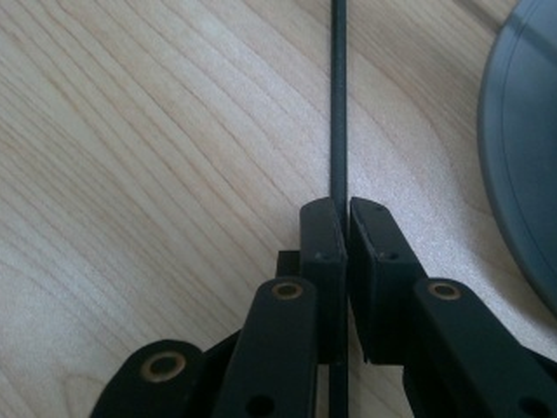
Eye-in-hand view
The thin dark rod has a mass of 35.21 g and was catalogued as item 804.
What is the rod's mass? 35.21 g
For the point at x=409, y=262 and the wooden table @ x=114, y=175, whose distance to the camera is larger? The wooden table @ x=114, y=175
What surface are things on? They are on a light surface with a wood grain.
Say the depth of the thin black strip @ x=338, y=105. 11.8 centimetres
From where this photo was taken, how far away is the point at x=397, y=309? 7.3 centimetres
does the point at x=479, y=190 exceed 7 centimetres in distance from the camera Yes
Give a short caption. A black gripper lines up with a thin dark rod beside a rounded object.
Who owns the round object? Can't tell from the photo.
